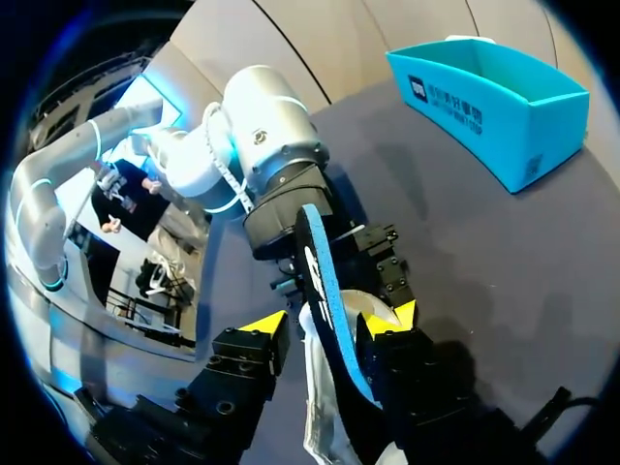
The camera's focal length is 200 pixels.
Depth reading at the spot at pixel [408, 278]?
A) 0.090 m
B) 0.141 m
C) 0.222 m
C
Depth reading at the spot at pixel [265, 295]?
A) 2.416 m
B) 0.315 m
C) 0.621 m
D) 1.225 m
B
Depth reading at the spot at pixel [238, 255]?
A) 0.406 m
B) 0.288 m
A
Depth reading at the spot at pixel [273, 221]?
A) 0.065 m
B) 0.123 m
B
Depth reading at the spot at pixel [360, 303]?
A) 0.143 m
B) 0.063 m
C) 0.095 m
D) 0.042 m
A
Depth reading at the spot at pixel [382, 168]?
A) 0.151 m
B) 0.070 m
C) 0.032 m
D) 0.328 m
D
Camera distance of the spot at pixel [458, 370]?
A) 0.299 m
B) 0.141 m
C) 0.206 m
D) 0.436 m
B
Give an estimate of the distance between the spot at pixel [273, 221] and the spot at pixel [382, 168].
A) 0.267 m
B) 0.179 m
A
